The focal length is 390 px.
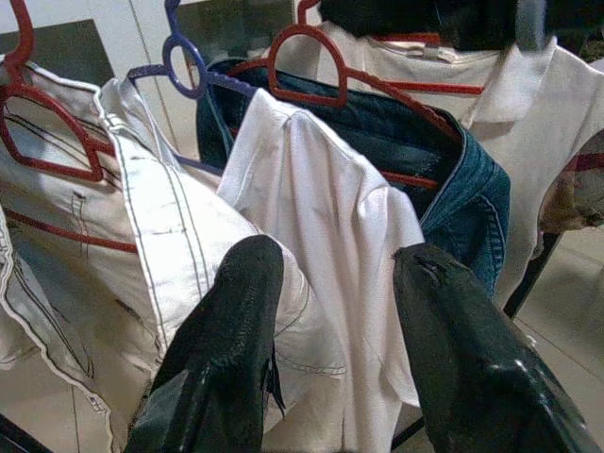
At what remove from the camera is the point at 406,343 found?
0.300ft

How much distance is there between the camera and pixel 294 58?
0.39 m

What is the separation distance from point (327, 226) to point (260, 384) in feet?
0.73

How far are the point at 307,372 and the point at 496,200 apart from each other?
0.22 meters

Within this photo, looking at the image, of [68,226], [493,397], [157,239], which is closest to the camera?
[493,397]

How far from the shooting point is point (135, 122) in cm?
27.5

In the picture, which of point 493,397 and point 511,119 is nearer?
point 493,397

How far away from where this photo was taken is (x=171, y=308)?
0.20 metres

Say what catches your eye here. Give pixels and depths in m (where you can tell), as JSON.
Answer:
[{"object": "purple hanger", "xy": [179, 71]}, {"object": "white shirt", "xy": [330, 216], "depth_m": 0.282}]

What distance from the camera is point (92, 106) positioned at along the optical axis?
219mm

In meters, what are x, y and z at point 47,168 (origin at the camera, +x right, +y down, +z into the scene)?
(-0.170, -0.039, 0.253)

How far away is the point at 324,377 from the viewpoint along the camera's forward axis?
1.202ft

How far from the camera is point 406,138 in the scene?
0.32 metres

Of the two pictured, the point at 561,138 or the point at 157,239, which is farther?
the point at 561,138

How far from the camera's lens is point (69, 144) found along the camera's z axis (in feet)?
0.81

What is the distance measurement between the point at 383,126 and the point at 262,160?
0.370 ft

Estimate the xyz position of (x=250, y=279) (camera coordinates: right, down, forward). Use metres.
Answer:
(-0.011, 0.011, 0.078)

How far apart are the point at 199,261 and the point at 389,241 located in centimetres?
12.7
